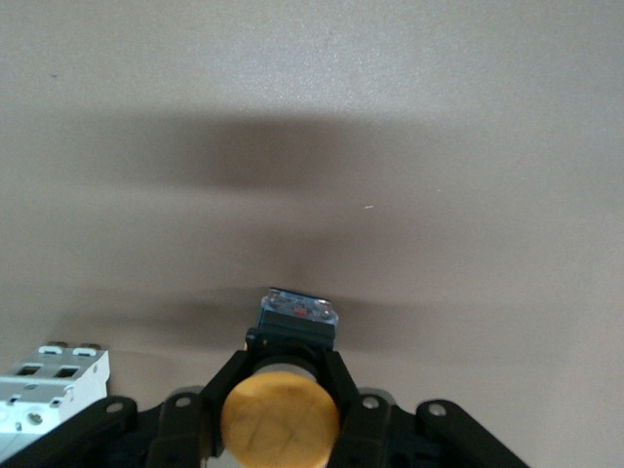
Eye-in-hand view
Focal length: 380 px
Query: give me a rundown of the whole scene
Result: A black gripper reaches in from the bottom edge, with a round yellow button-like part between its fingers and a dark piece with a clear end just beyond it. A white module with small openings sits at the lower left. The rest is a mostly bare, slightly shiny grey-beige surface with soft shadows.
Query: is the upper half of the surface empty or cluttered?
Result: It's empty apart from shadows and a few tiny specks.
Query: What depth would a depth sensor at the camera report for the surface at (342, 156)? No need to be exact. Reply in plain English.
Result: Looking through the camera, the surface at (342, 156) is about 17 cm away.
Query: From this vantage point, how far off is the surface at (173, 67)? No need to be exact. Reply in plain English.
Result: In this image, the depth of the surface at (173, 67) is roughly 16 cm.
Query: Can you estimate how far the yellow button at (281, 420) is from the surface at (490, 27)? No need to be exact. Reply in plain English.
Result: As the crow flies, the surface at (490, 27) to the yellow button at (281, 420) is 17 cm.
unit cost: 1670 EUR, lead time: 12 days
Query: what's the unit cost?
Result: 1670 EUR
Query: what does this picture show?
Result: A close view of a black gripper at a round yellow part over a plain grey-beige surface, with a white module off to the left.
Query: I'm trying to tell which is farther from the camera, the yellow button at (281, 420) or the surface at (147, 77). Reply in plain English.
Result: Depth comparison of the yellow button at (281, 420) and the surface at (147, 77): the farther is the surface at (147, 77).
